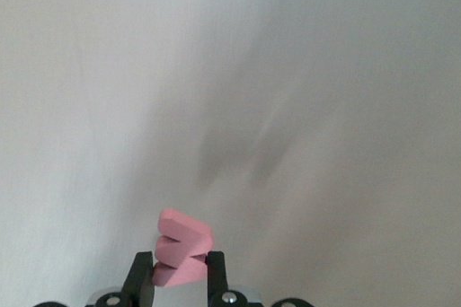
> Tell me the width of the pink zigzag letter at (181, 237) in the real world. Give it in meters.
0.022m
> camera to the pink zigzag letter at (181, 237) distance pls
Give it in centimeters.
14.3cm
